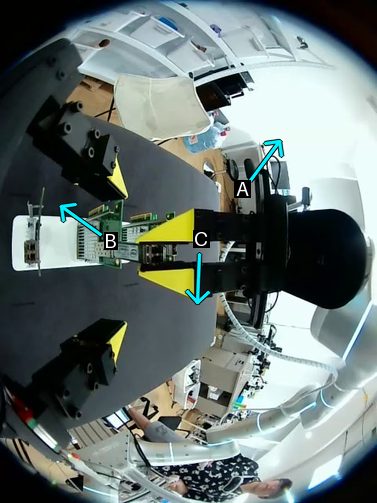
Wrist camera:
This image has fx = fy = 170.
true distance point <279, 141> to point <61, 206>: 2.978 m
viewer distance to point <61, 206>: 0.201 m
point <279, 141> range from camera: 1.814 m
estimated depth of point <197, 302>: 0.542 m
